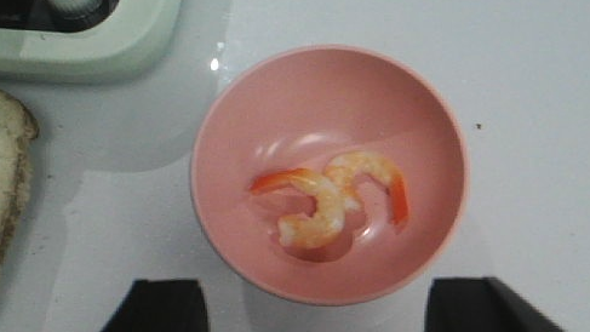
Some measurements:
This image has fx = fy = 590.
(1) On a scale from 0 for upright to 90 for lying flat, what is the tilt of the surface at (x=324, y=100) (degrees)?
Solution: 30
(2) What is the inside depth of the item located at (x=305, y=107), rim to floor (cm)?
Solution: 5
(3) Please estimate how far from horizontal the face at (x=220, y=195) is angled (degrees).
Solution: 69
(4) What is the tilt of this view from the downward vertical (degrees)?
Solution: 22
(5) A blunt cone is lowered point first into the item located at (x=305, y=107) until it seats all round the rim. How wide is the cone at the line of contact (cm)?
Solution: 13
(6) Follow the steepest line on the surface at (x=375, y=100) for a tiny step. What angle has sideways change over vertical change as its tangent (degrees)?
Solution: 28
